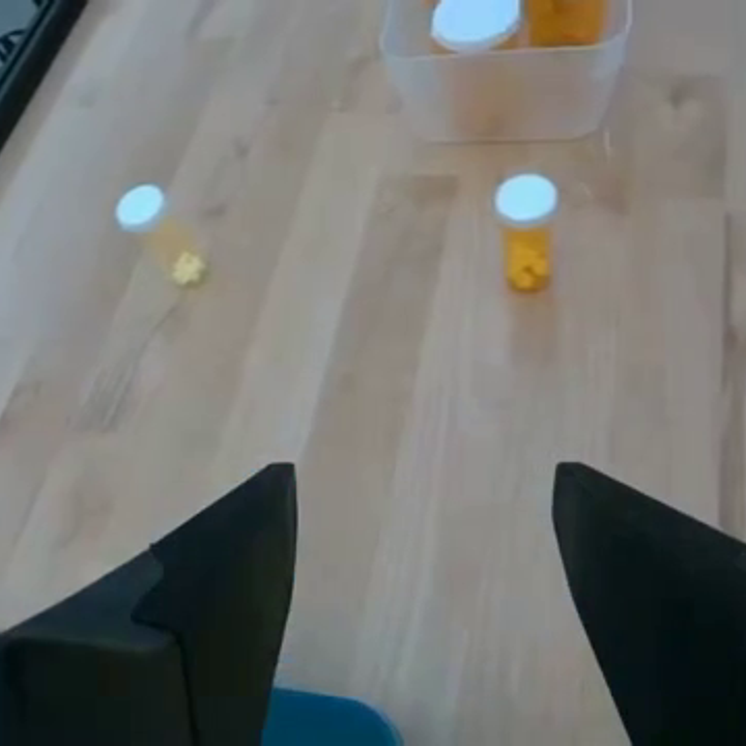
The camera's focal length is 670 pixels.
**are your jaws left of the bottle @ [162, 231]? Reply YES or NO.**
NO

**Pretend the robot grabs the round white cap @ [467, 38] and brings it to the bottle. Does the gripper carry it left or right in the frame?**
Left

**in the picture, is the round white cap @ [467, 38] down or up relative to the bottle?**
Up

